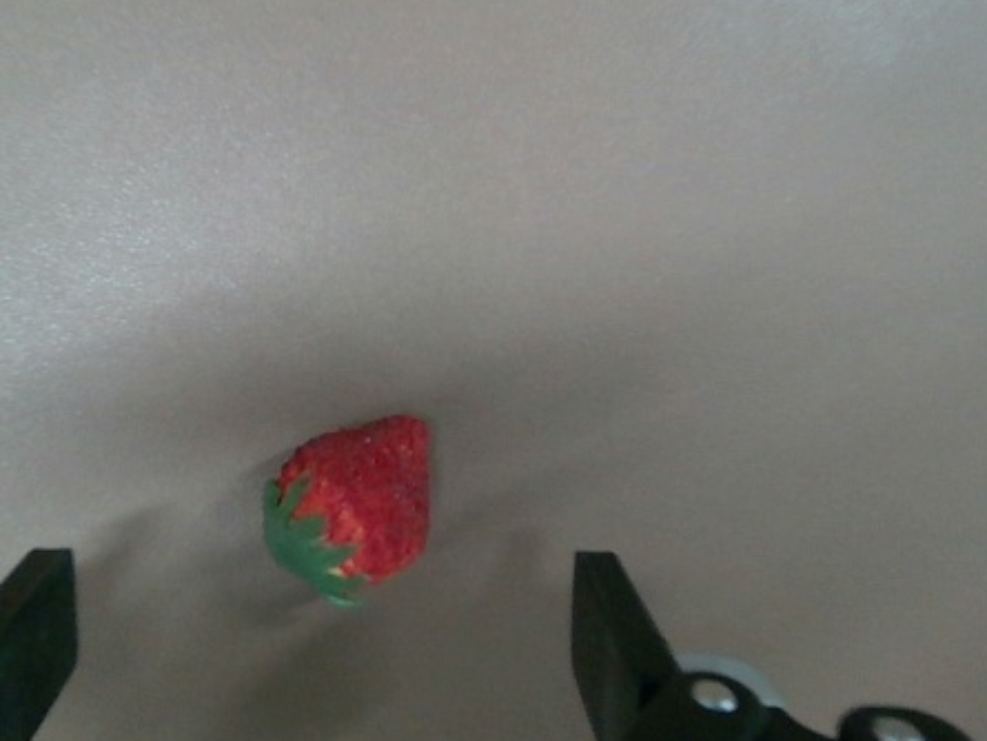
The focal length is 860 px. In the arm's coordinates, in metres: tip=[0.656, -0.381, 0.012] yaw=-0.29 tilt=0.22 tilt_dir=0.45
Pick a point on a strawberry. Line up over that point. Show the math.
Strawberry: at (351, 498)
Going straight down, the gripper lands at: (321, 557)
Gap right in the picture ≈ 0.007 m
Gap up in the picture ≈ 0.011 m
Picture right, in the arm's axes = (cos(yaw), sin(yaw)) = (cos(-0.29), sin(-0.29)) = (0.958, -0.286)
Picture up, in the arm's axes = (-sin(yaw), cos(yaw)) = (0.286, 0.958)
Move = gap right × picture right + gap up × picture up = 0.007 × (0.958, -0.286) + 0.011 × (0.286, 0.958) = (0.010, 0.009) m
Target = tip + move = (0.656, -0.381) + (0.010, 0.009) = (0.666, -0.372) m
Length of the move = √(0.010² + 0.009²) = 0.013 m
Lined up before the move (within 0.02 m)? 0.013 < 0.02, so yes
